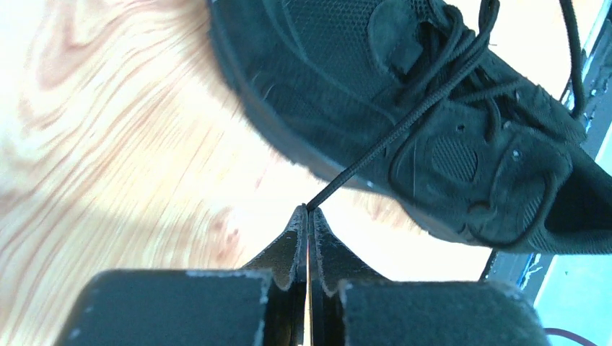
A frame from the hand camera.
How far away does the black shoe at (404, 108) sit from the point where this was shot in centimetres?
13.7
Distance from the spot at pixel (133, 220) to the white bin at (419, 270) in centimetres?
No white bin in this image
At which pixel can you see a wood desk, and how far away, in centimetres?
(108, 144), 14.7 centimetres
